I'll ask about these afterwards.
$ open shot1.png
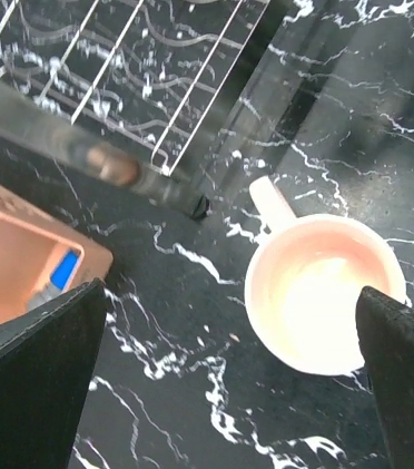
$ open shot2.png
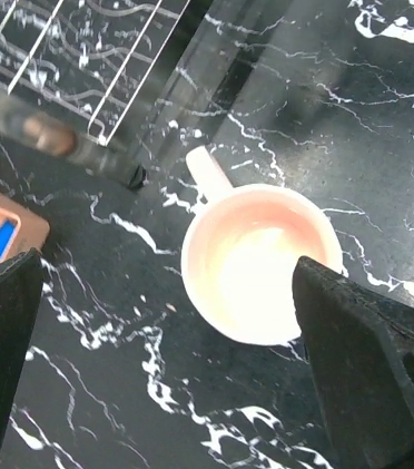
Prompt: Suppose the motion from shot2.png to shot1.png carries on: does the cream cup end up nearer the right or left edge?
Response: Right

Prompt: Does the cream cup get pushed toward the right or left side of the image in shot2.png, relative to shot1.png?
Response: Left

